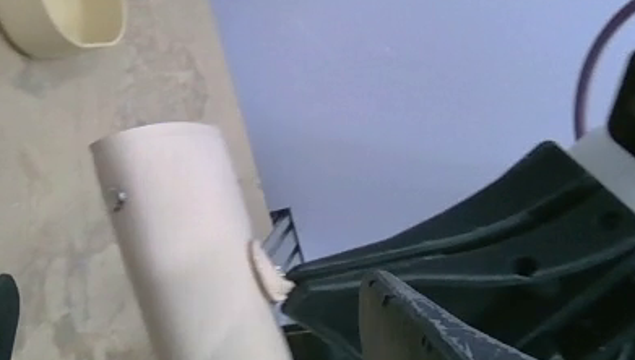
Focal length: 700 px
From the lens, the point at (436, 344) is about 103 mm away.
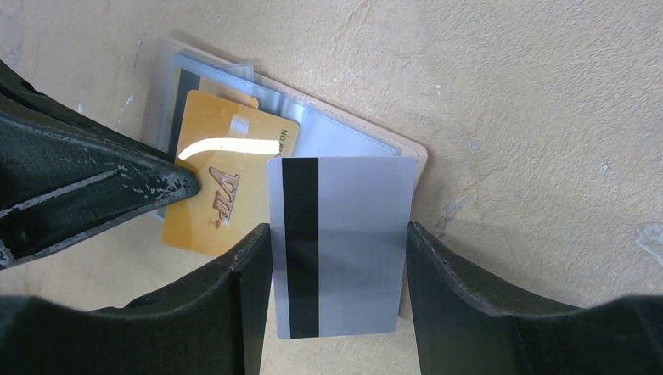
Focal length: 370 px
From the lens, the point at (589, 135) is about 126 mm away.
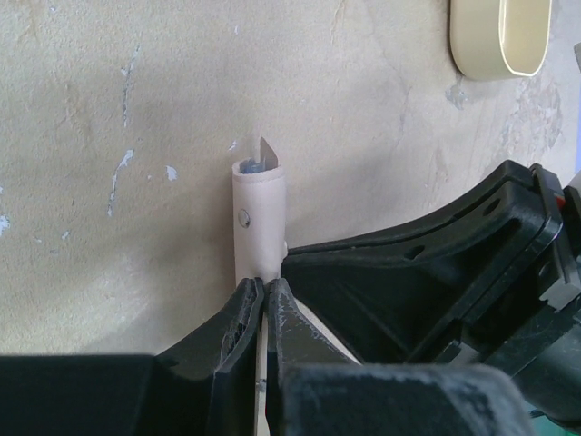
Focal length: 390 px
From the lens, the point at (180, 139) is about 186 mm away.
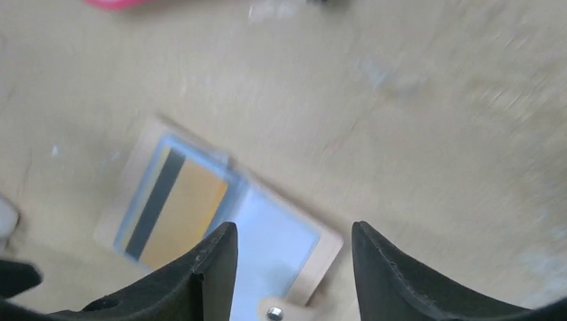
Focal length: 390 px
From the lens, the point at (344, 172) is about 249 mm away.
